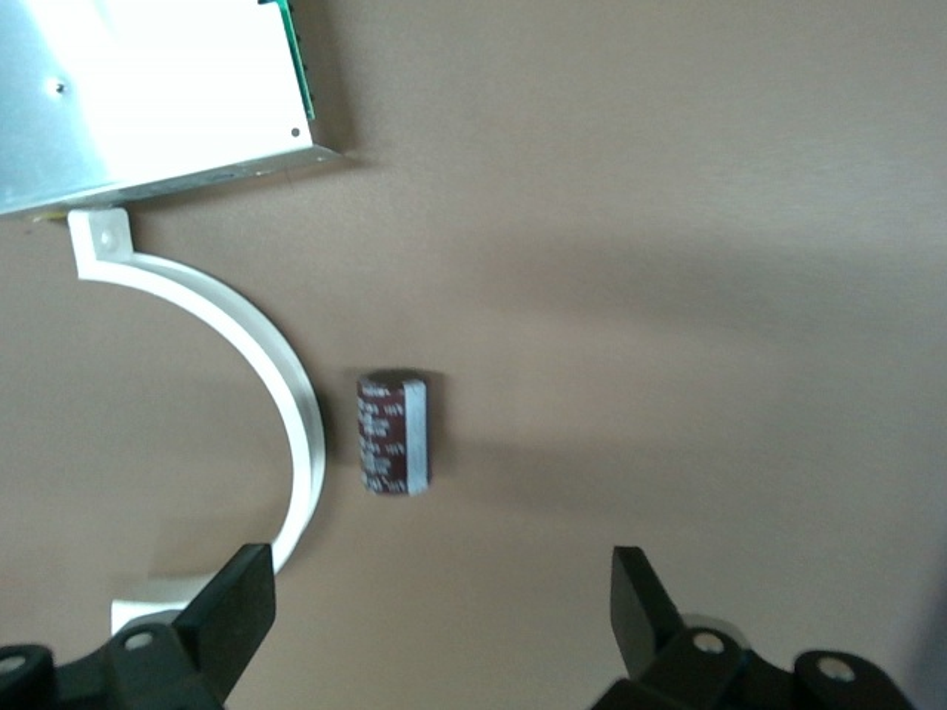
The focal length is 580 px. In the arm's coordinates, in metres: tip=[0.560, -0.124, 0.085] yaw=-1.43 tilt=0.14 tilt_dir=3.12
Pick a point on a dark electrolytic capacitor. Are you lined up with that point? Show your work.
Dark electrolytic capacitor: at (392, 395)
Going straight down, the gripper lands at: (459, 452)
Gap right in the image: about -0.023 m
Gap up in the image: about 0.036 m
Image right, in the arm's axes = (cos(yaw), sin(yaw)) = (cos(-1.43), sin(-1.43)) = (0.140, -0.990)
Image up, in the arm's axes = (-sin(yaw), cos(yaw)) = (0.990, 0.140)
Move = gap right * image right + gap up * image up = -0.023 * (0.140, -0.990) + 0.036 * (0.990, 0.140) = (0.032, 0.028) m
Target = tip + move = (0.560, -0.124) + (0.032, 0.028) = (0.592, -0.096) m
Length of the move = sqrt(0.032^2 + 0.028^2) = 0.043 m
Lined up (within 0.02 m)? 0.043 >= 0.02, so no
